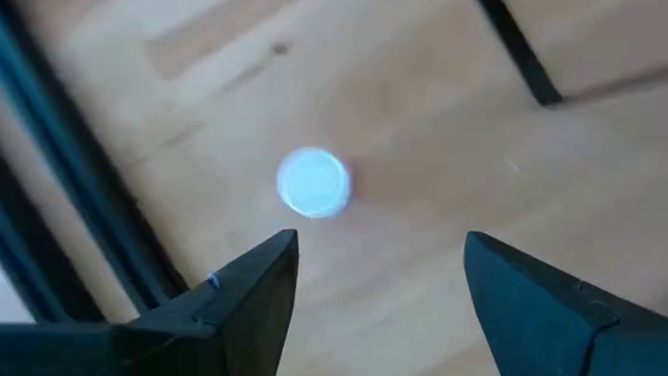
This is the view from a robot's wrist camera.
camera range to the point at x=240, y=54 (inches)	9
range the point at x=101, y=19 to the point at x=383, y=298 (inches)	9
distance from the point at x=240, y=54 to the point at x=156, y=200 (inches)	4
